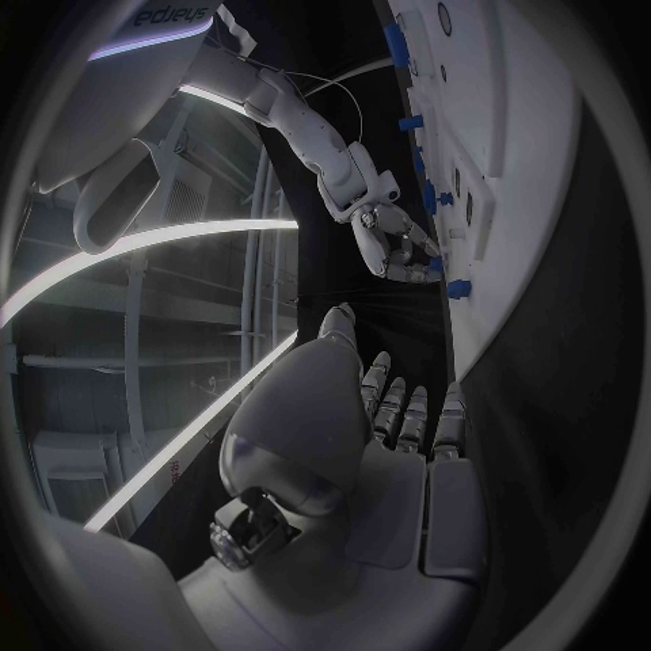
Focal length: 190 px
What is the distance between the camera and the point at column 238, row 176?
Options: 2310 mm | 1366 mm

2310 mm

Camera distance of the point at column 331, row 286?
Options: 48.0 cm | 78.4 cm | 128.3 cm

128.3 cm

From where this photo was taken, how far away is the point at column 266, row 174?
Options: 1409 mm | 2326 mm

2326 mm

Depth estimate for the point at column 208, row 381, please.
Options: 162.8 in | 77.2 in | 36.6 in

77.2 in

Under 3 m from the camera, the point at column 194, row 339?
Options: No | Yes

Yes

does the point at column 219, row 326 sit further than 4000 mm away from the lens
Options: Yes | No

No

